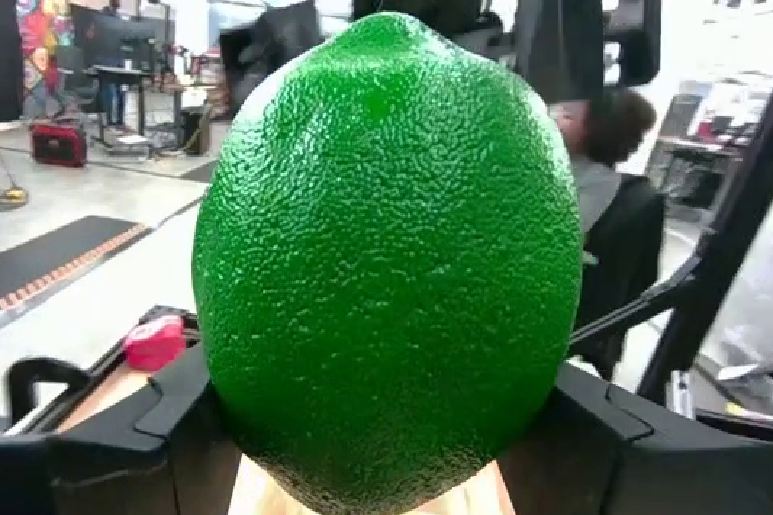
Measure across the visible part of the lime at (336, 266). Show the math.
Real size ≈ 6.1 cm
Edges: (192, 266), (580, 266)
Apparent size = 580 − 192 = 388 px
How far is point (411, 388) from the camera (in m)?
0.065
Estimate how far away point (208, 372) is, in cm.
7.7
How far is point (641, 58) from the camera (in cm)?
20.4
